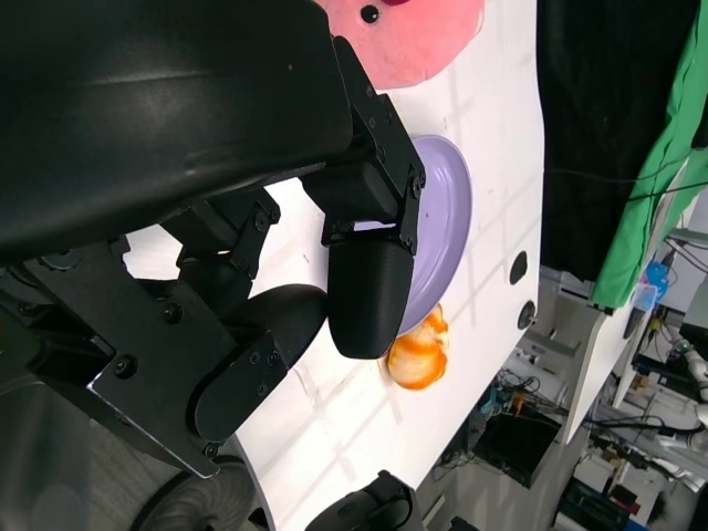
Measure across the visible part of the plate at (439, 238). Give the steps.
True size ≈ 17.7 cm
Edges: (432, 307), (445, 137)
Apparent size = √((445 - 432)² + (307 - 137)²) = 170 px
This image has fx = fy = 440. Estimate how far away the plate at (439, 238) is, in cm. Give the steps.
Distance = focal length · true size / apparent size = 440 · 17.7 / 170 = 45.8 cm
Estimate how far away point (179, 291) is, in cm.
9.0
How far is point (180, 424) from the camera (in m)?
0.090
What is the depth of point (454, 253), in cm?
48.3
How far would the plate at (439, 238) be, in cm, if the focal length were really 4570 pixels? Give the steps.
Distance = focal length · true size / apparent size = 4570 · 17.7 / 170 = 475.8 cm
